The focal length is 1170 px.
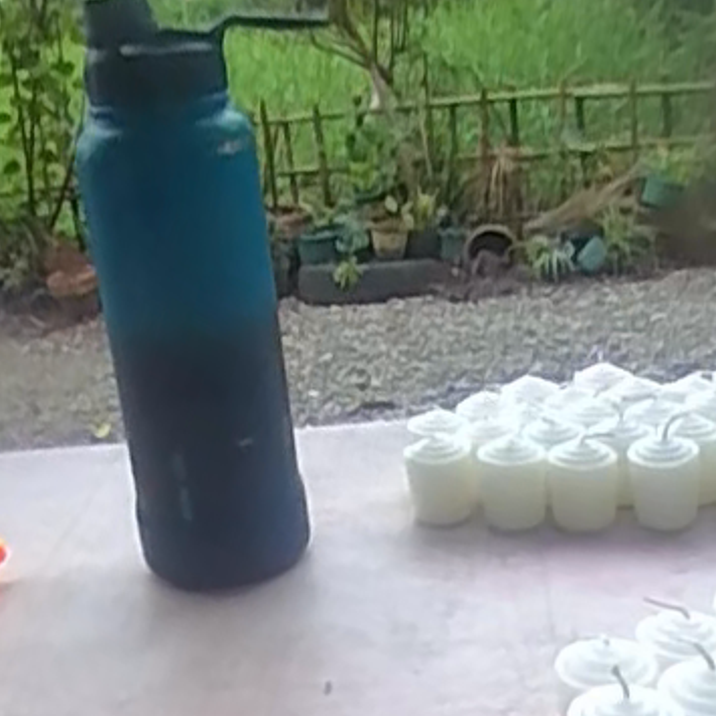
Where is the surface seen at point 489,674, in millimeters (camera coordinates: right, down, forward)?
(58, 139, 506)

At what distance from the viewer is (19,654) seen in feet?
1.850

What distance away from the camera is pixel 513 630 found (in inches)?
21.10

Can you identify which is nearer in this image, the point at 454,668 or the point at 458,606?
the point at 454,668

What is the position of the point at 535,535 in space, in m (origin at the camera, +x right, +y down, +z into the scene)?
(0.098, 0.098, 0.641)

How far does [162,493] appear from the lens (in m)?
0.600

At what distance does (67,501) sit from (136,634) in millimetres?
213

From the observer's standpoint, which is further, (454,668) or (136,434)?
(136,434)

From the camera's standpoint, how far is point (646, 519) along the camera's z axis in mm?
652

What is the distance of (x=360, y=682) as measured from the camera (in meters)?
0.510

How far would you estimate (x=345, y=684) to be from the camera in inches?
20.05

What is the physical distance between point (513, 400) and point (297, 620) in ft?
0.741

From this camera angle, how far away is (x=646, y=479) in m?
0.637

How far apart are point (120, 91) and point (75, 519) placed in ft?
0.956

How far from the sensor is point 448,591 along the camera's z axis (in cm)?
58.1

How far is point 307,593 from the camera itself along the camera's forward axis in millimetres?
599

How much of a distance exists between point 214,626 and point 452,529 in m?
0.155

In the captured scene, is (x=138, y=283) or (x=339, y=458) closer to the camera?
(x=138, y=283)

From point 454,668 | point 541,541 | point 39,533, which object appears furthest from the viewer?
point 39,533

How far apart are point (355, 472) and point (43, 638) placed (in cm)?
24.4

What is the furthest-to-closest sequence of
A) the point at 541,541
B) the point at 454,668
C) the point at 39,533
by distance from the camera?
the point at 39,533
the point at 541,541
the point at 454,668

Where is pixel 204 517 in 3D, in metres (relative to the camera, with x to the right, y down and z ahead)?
(-0.080, 0.083, 0.602)

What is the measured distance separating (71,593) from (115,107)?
254 mm
